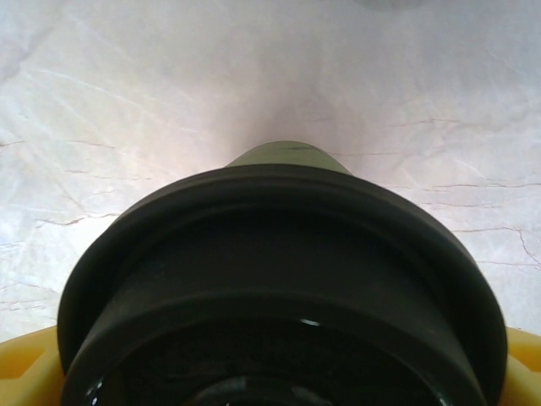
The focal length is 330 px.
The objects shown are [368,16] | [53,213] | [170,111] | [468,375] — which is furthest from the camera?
[53,213]

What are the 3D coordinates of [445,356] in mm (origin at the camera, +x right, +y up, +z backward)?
(25, -22, -47)

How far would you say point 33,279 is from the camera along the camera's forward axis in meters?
0.21

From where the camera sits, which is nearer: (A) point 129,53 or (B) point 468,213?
(A) point 129,53

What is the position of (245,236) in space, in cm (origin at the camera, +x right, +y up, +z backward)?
(-0.3, -0.5, -5.2)

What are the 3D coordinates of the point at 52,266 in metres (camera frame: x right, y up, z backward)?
(-0.133, -0.039, -0.205)

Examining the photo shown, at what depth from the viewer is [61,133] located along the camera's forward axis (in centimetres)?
17.1

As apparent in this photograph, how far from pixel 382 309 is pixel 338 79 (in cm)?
13.2

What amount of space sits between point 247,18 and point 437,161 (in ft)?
0.37

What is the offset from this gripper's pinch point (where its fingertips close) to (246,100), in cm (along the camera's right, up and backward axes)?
(-1.1, 8.5, -6.6)

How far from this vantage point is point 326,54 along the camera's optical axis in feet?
0.49

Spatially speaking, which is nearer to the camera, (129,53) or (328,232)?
(328,232)

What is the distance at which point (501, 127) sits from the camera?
0.514 ft

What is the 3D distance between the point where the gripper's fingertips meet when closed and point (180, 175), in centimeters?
10.8

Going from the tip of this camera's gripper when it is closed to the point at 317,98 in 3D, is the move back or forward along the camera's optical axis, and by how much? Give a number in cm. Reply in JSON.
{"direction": "forward", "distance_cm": 6.4}

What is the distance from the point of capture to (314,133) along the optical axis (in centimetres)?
16.3

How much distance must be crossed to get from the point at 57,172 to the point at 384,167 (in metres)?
0.17

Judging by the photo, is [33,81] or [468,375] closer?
[468,375]

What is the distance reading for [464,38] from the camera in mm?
143

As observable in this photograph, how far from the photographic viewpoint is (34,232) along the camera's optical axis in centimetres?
19.5

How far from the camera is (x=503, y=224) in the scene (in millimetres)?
176

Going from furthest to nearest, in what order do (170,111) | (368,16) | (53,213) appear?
(53,213)
(170,111)
(368,16)

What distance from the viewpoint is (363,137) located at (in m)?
0.16

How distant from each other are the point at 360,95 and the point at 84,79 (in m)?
0.13

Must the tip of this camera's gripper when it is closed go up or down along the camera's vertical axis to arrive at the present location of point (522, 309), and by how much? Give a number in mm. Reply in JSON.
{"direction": "down", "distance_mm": 28}

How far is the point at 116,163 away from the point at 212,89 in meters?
0.07

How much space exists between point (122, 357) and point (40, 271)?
0.652 ft
